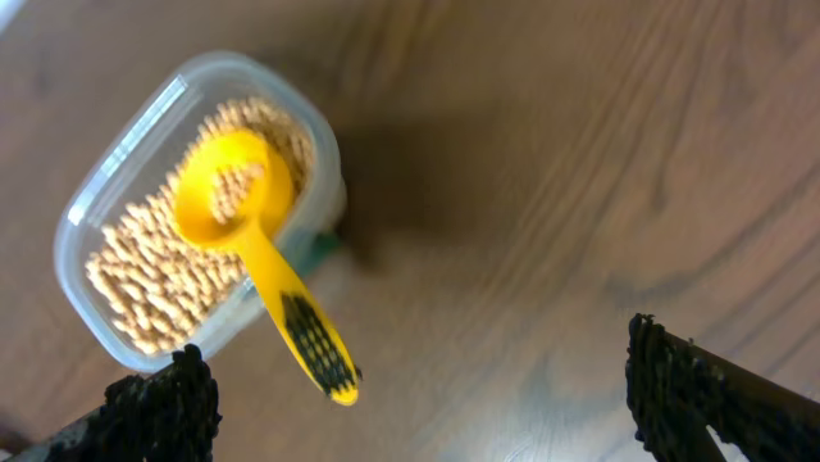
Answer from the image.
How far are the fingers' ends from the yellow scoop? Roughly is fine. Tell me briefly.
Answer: roughly 18 cm
